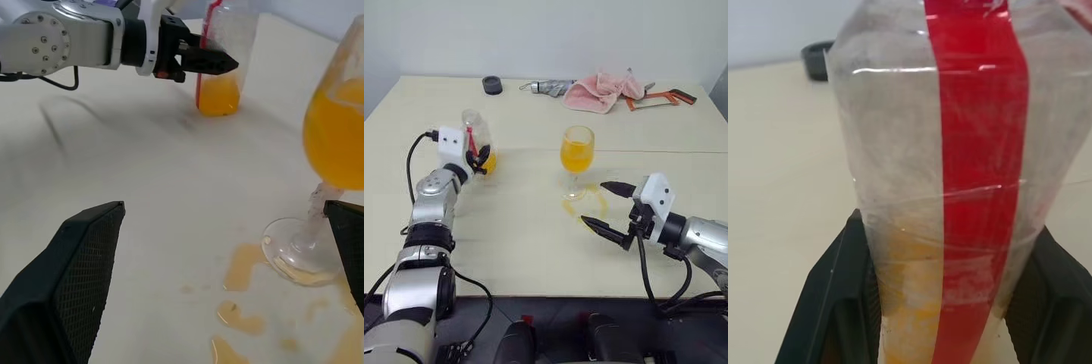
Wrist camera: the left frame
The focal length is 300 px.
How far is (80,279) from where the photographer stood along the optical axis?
0.07 metres

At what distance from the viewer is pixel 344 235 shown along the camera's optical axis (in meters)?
0.09

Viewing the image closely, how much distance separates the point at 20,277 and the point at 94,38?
0.29 m

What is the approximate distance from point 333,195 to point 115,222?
16.8cm

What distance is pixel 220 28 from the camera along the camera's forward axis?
334 mm

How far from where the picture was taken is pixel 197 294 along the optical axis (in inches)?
8.72

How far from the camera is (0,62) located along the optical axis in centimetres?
26.2

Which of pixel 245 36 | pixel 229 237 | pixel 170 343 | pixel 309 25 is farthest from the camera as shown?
pixel 309 25

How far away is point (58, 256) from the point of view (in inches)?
2.64

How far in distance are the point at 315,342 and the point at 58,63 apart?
32.1 cm

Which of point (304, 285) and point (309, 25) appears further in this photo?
point (309, 25)

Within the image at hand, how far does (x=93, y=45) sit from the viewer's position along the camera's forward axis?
30.0cm

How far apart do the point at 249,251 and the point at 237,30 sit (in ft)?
0.82

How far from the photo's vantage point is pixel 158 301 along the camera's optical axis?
0.22 metres

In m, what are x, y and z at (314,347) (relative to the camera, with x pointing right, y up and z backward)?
(0.090, -0.112, -0.196)

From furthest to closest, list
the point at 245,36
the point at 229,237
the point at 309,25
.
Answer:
the point at 309,25 > the point at 245,36 > the point at 229,237

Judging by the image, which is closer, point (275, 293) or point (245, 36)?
point (275, 293)

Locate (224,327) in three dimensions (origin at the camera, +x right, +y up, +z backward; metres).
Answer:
(0.029, -0.101, -0.204)

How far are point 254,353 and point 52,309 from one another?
0.17 meters

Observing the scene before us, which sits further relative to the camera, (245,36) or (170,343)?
(245,36)

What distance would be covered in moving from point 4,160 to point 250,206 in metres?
0.26

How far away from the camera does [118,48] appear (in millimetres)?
312

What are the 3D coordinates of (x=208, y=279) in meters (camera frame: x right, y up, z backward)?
(0.021, -0.076, -0.231)
